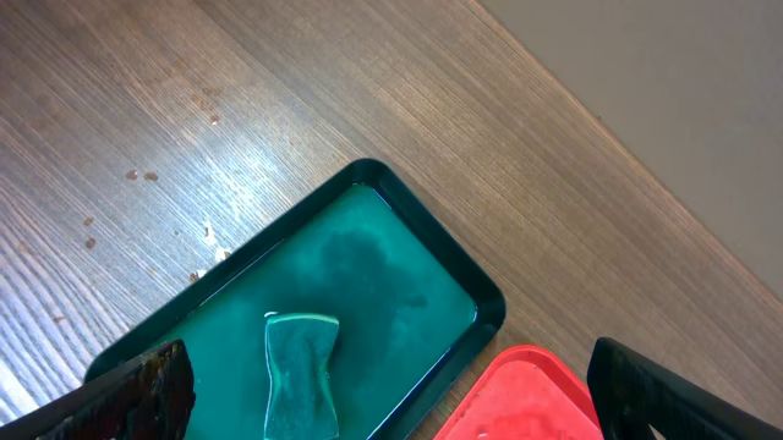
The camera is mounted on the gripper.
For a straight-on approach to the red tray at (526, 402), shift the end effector 12.0cm to the right and 23.0cm down.
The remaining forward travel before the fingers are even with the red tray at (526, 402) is 17.6cm.
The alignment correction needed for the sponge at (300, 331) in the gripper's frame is 7.0cm to the left and 13.5cm down.
